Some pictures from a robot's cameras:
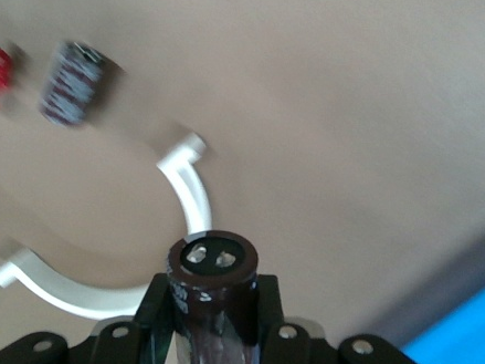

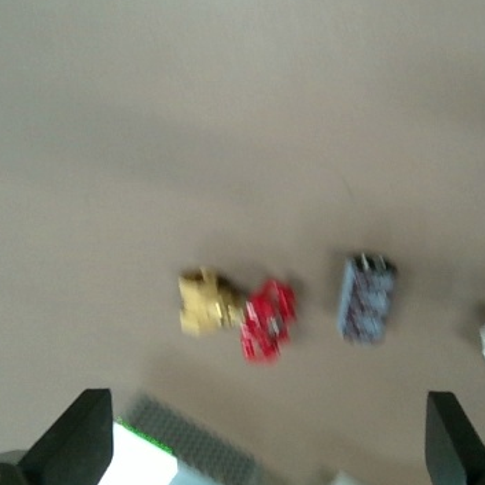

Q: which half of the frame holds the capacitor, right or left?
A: right
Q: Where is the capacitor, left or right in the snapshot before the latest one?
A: left
